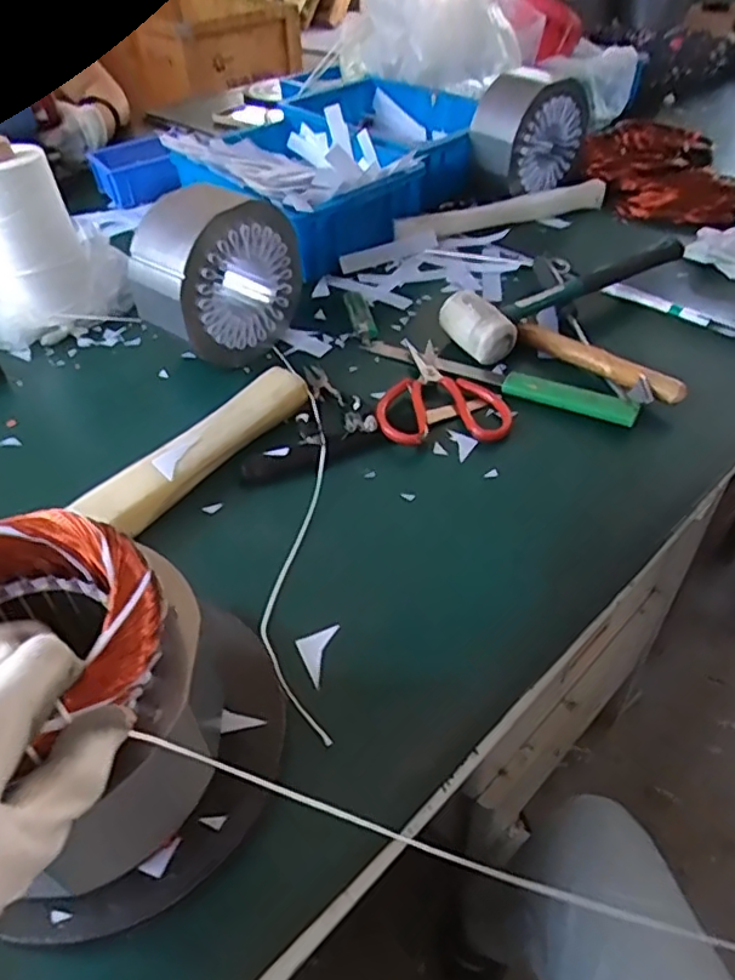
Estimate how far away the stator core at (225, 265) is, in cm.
63.5
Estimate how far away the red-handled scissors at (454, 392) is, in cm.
62.0
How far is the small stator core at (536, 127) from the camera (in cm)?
85.4
